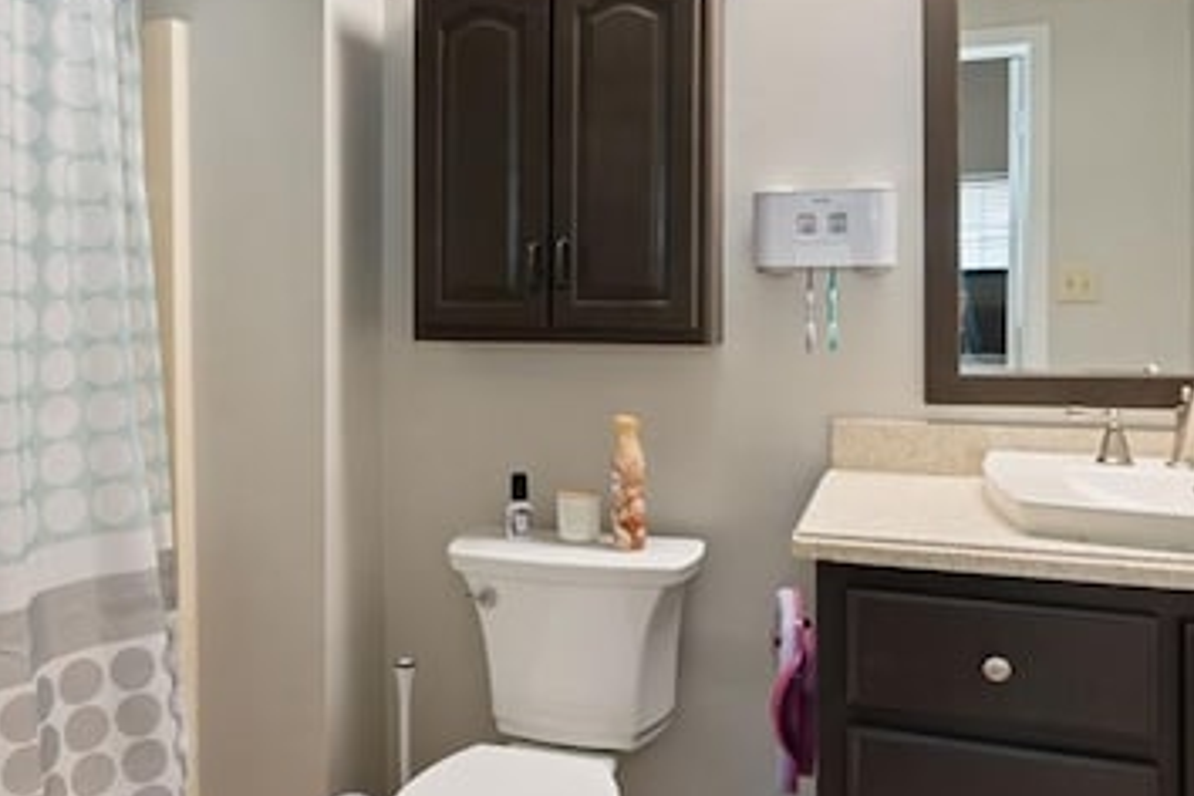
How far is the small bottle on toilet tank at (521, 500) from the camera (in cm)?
198.1
